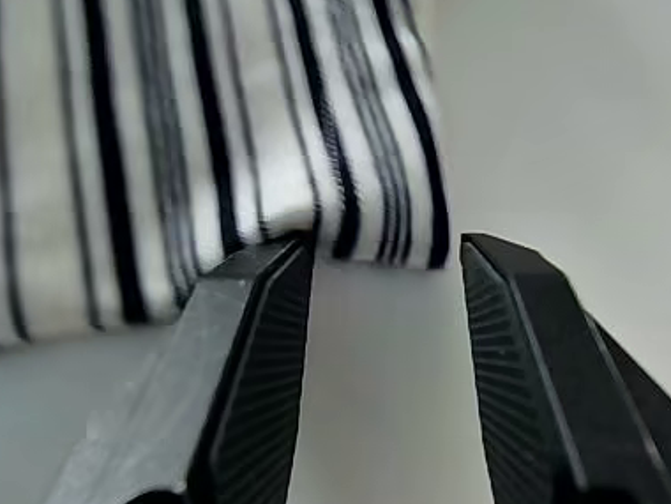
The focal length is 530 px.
[request] I need to know if the spot at pixel column 301, row 41 is closer than 20cm to the camera.
[reply] Yes
[request] For this image, determine the depth of the spot at pixel column 327, row 129. Answer in centimetres.
[reply] 9.8cm
[request] Camera-to-spot at pixel column 438, row 191 range (centimetres)?
[reply] 9.5cm
[request] Does the gap between the lens and the spot at pixel column 39, row 52 exceed 23cm?
[reply] No
[request] Tell me the distance from the viewpoint to the spot at pixel column 150, row 271. Answer in centimetres.
[reply] 9.6cm
[request] Give me the range from the camera to the spot at pixel column 336, row 13. Answer in centimetres.
[reply] 10.6cm
[request] What's the depth to the spot at pixel column 11, row 202 (centimetres)?
[reply] 9.5cm
